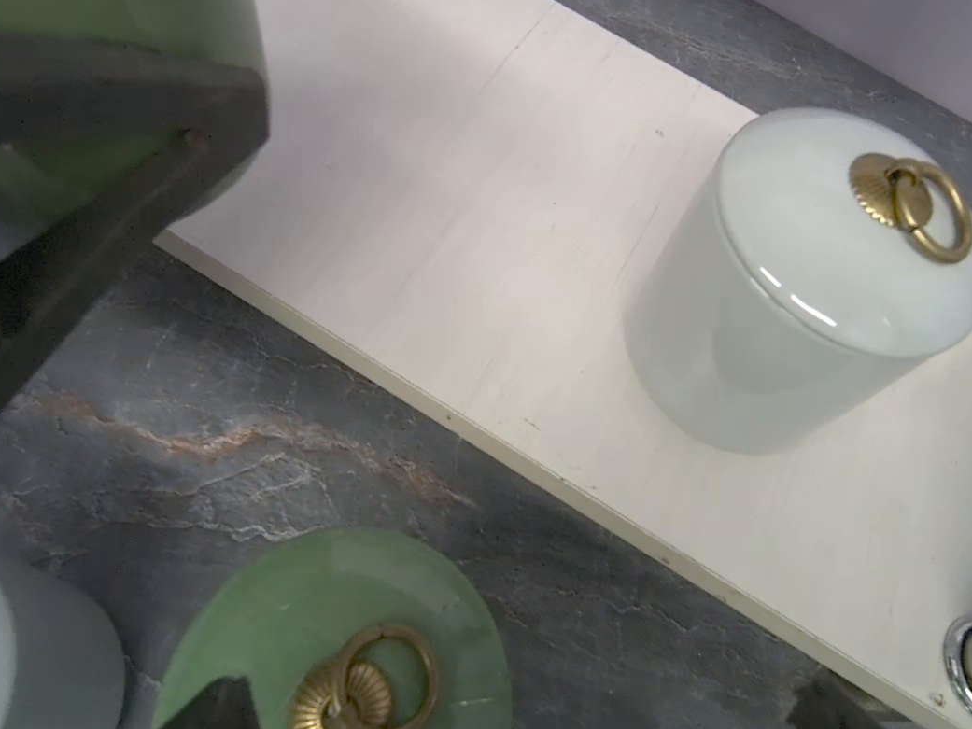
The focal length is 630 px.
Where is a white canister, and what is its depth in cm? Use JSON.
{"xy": [819, 275], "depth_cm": 14.7}
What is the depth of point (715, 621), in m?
0.255
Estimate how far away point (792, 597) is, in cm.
19.7
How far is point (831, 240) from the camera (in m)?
0.148
